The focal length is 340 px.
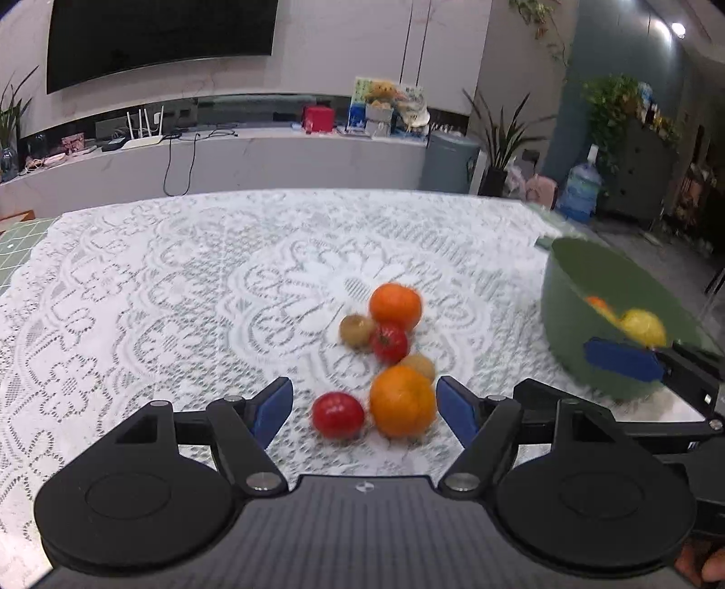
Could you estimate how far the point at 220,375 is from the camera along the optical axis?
0.746ft

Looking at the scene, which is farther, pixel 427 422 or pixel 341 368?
pixel 341 368

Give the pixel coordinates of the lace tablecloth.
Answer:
[181,295]

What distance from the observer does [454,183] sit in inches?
59.11

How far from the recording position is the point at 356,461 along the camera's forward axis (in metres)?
0.191

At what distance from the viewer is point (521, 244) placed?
48.5cm

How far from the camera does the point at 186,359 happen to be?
232 millimetres

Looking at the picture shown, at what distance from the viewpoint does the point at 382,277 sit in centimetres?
35.4

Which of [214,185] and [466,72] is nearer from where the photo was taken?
[214,185]

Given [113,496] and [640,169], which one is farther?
[640,169]

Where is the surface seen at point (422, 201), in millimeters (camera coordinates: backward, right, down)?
(-562, 101, -176)

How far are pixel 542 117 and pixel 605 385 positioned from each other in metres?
2.351

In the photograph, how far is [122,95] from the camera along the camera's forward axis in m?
1.131

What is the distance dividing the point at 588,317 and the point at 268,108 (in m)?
1.779

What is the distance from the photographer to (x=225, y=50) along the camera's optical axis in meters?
1.146

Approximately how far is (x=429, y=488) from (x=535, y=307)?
1.134ft

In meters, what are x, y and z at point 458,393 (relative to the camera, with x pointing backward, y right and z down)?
(-0.122, 0.036, 0.034)

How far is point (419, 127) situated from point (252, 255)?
5.364 feet
